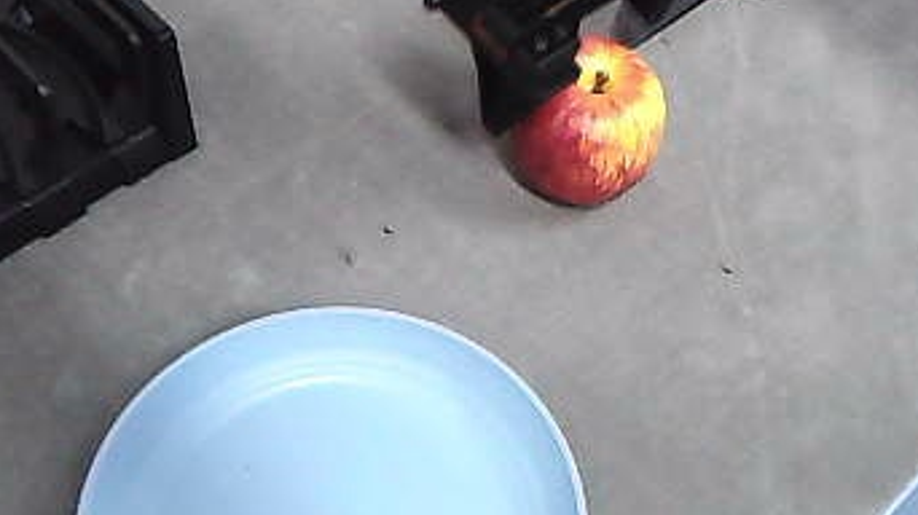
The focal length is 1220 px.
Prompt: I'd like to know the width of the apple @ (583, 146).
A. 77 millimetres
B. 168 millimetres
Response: A.

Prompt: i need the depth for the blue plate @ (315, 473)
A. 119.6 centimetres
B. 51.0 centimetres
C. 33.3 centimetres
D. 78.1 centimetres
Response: B.

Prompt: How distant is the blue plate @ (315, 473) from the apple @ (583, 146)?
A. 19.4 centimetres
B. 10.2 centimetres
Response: A.

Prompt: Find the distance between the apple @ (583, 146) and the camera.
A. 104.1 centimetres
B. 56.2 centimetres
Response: B.

